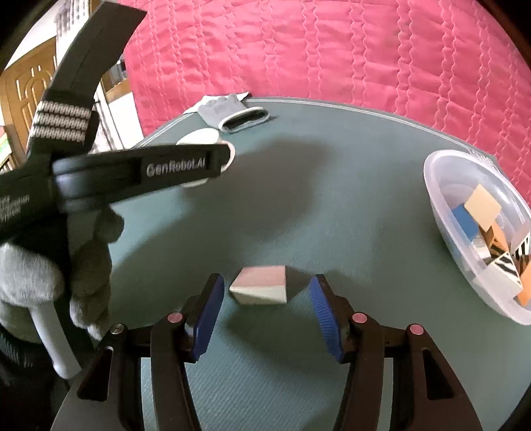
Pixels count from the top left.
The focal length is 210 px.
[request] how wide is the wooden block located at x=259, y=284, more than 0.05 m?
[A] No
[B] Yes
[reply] A
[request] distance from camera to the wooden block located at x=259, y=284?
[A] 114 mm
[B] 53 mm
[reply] A
